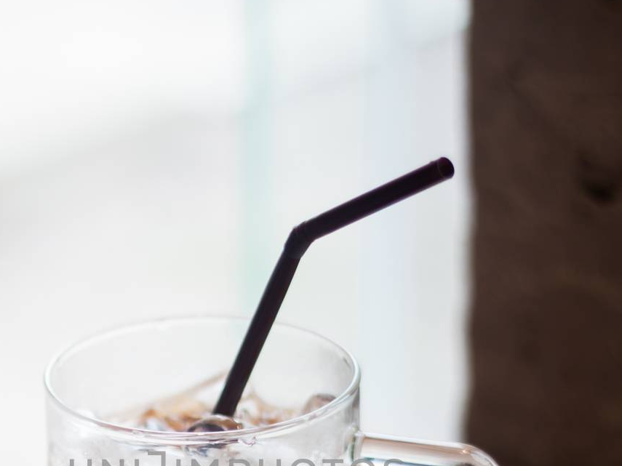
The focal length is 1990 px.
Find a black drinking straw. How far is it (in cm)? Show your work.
Pixel: (299, 251)
Edge pixels: (214, 409), (441, 158)
Size in the image = √((441 − 214)² + (409 − 158)²) = 338 px
True size ≈ 8.5 cm
Distance = focal length × true size ÷ size in the image = 1990 × 8.5 ÷ 338 = 50.0 cm
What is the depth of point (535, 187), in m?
0.714
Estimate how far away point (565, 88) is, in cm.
69.3
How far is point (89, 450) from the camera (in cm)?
51.4
